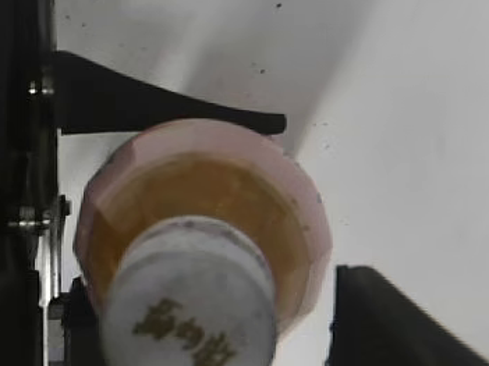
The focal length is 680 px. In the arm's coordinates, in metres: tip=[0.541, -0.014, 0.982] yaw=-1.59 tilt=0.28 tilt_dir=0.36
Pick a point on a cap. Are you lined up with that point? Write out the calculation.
Cap: pixel (191, 337)
Where the gripper would land: (179, 321)
Gap right in the picture ≈ 0.003 m
Gap up in the picture ≈ 0.005 m, after correcting for the viewing angle (in raw pixels, the point is below the landing spot)
Picture right, in the arm's axes = (cos(yaw), sin(yaw)) = (cos(-1.59), sin(-1.59)) = (-0.019, -1.000)
Picture up, in the arm's axes = (-sin(yaw), cos(yaw)) = (1.000, -0.019)
Move = gap right × picture right + gap up × picture up = 0.003 × (-0.019, -1.000) + 0.005 × (1.000, -0.019) = (0.005, -0.003) m
Target = tip + move = (0.541, -0.014) + (0.005, -0.003) = (0.546, -0.017) m
Length of the move = √(0.005² + (-0.003)²) = 0.006 m
Lined up (within 0.02 m)? 0.006 < 0.02, so yes
